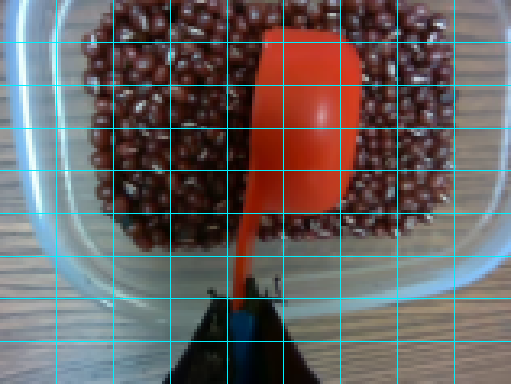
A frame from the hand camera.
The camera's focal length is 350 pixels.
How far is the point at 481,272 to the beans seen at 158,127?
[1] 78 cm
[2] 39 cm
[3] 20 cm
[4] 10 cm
3

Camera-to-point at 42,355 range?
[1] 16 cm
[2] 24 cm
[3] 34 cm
1

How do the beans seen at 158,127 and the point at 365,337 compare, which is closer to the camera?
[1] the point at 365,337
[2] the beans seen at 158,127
2

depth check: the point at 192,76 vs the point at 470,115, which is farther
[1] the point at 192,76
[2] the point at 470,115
2

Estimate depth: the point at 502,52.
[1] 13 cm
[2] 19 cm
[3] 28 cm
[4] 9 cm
2

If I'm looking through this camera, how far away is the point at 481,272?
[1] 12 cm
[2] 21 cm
2

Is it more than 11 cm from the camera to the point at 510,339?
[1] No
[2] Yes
2

